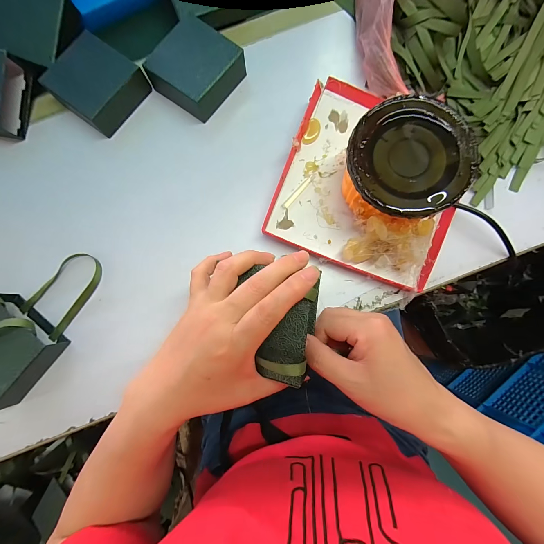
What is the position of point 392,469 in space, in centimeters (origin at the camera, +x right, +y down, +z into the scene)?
(10.5, 17.3, 22.6)

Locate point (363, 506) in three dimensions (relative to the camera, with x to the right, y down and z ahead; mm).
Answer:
(68, 176, 194)

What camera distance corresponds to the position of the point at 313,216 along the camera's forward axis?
0.315 m

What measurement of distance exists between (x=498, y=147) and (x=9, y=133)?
2.020ft

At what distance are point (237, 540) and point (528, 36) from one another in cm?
58.5

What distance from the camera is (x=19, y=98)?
345 mm

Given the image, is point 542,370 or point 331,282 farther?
point 542,370

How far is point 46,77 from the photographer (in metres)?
0.323

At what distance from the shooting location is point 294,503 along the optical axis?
0.196m

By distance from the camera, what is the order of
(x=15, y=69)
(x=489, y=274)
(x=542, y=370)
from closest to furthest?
(x=15, y=69), (x=542, y=370), (x=489, y=274)

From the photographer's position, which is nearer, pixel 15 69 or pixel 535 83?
pixel 535 83

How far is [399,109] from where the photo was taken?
0.246m

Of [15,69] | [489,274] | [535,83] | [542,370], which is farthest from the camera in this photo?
[489,274]

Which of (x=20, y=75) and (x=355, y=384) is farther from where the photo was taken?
(x=20, y=75)

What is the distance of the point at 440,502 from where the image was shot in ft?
0.651

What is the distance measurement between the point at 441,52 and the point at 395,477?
0.461 meters

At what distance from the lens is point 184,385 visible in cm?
19.2

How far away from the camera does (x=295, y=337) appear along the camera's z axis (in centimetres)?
20.7

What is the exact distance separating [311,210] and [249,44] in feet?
0.830

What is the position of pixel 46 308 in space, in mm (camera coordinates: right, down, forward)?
(-273, 44, 313)

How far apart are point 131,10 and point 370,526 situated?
26.33 inches

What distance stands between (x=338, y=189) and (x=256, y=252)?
157 millimetres

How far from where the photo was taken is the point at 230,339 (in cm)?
18.2
